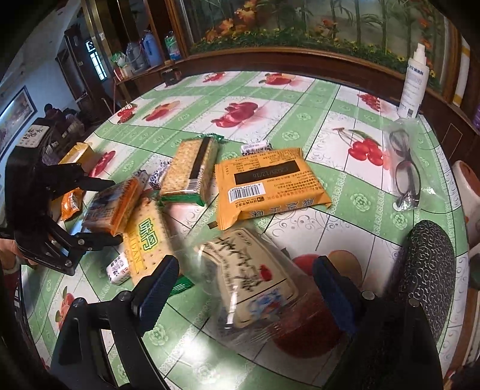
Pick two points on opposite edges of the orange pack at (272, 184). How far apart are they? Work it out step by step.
True size ≈ 8.7 cm
Edge pixels: (218, 196), (314, 175)
Size in pixels = √((314 - 218)² + (196 - 175)²) = 98 px
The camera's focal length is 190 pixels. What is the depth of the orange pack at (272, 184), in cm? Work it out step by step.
Distance = focal length · true size / size in pixels = 190 · 8.7 / 98 = 16.9 cm
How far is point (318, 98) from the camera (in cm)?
27.9
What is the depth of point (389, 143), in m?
0.194
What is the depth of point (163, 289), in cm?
8.5
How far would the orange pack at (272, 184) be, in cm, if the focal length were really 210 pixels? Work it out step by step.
Distance = focal length · true size / size in pixels = 210 · 8.7 / 98 = 18.6 cm
